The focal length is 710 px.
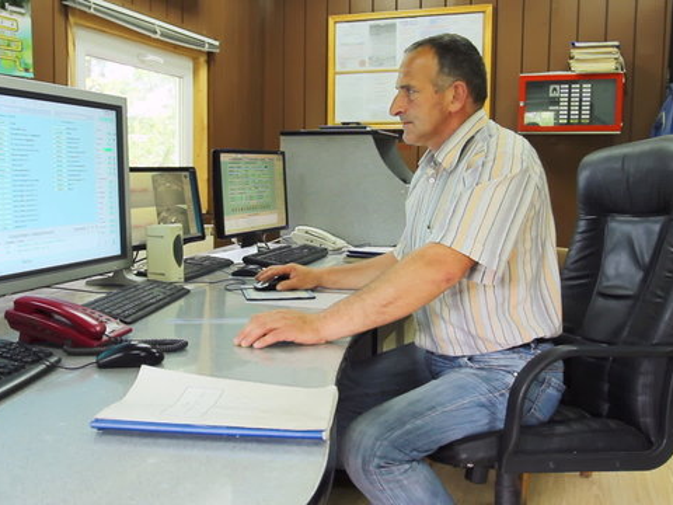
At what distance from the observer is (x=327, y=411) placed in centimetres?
86

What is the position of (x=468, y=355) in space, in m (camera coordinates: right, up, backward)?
(0.30, -0.23, -1.61)

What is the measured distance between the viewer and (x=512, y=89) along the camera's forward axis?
398cm

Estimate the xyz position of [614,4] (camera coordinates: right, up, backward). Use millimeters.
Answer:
(1467, 1308, -3822)

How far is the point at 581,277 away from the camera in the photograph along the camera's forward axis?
1820mm

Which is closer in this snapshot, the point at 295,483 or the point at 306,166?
the point at 295,483

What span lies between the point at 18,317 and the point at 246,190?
4.75 feet

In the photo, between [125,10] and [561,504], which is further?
[125,10]

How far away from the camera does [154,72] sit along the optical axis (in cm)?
344

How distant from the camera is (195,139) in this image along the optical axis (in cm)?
370

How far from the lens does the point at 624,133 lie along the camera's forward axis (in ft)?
12.7

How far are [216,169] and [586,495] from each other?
1.68m

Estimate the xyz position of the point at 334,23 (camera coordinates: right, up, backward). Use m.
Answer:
(-0.01, 1.38, -4.26)

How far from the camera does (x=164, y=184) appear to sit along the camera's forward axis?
87.0 inches

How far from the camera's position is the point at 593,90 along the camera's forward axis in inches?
143

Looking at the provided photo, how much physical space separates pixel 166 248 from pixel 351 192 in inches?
49.8

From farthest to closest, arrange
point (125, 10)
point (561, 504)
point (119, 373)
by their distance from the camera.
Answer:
point (125, 10)
point (561, 504)
point (119, 373)

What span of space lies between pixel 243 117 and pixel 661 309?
120 inches

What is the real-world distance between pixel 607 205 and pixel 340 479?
128cm

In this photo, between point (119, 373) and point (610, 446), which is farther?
point (610, 446)

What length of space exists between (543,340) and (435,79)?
0.67 meters

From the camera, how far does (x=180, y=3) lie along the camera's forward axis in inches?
135

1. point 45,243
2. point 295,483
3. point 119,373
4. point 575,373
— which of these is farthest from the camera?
point 575,373
